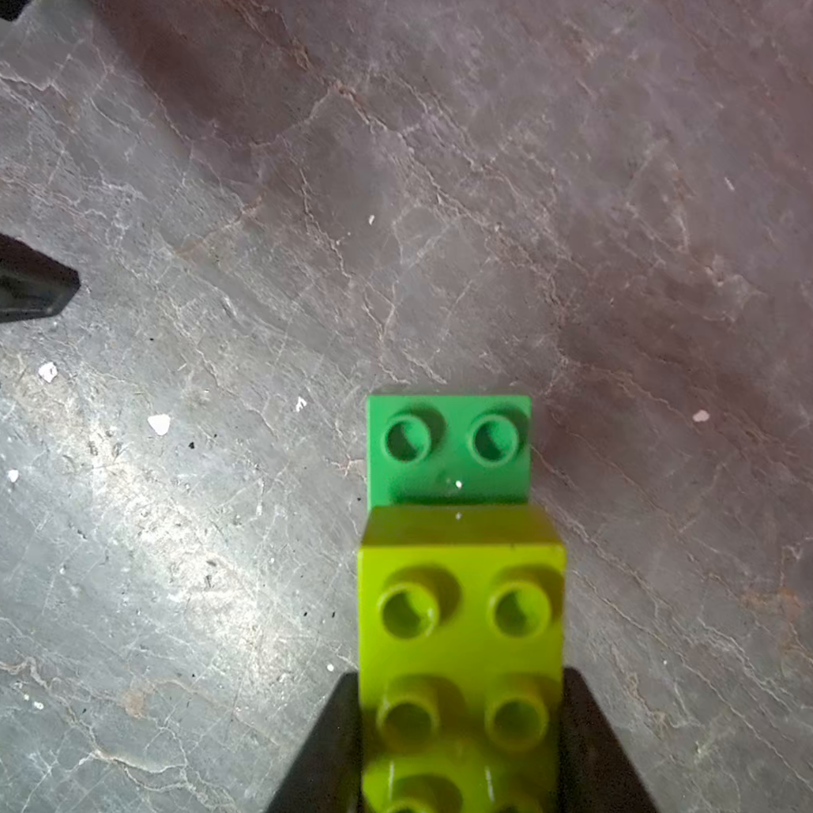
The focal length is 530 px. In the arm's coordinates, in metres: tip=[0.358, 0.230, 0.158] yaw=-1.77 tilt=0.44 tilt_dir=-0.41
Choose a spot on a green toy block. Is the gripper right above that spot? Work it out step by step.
Green toy block: at (450, 445)
Spot straight below the gripper: (453, 710)
Offset right in the picture ≈ 0.000 m
Offset up in the picture ≈ 0.044 m
Picture right, in the arm's axes = (cos(yaw), sin(yaw)) = (cos(-1.77), sin(-1.77)) = (-0.198, -0.980)
Picture up, in the arm's axes = (-sin(yaw), cos(yaw)) = (0.980, -0.198)
Move = offset right * picture right + offset up * picture up = 0.000 * (-0.198, -0.980) + 0.044 * (0.980, -0.198) = (0.043, -0.009) m
Goal = tip + move = (0.358, 0.230) + (0.043, -0.009) = (0.401, 0.221) m
Length of the move = sqrt(0.043^2 + (-0.009)^2) = 0.044 m
Lined up (within 0.02 m)? 0.044 >= 0.02, so no
